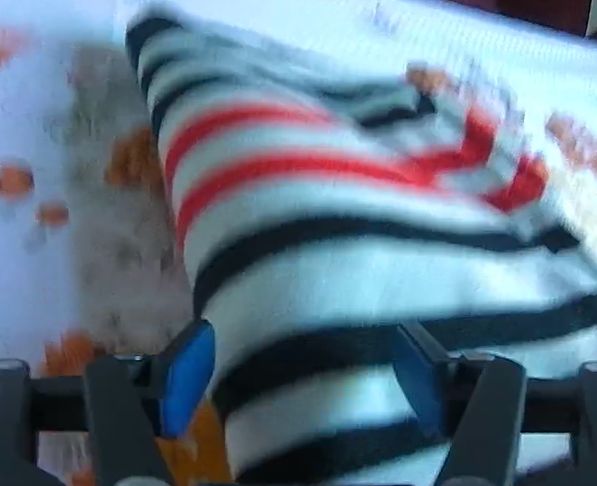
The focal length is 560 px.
How much further away from here is the spot at pixel <594, 200> than the spot at pixel <95, 349>? 218 mm.
Which one's nearer, the spot at pixel <448, 36> or the striped sweater located at <358, 232>? The striped sweater located at <358, 232>.
Is the distance from the camera to the spot at pixel <116, 428> greater than the distance to the spot at pixel <22, 3>? No.
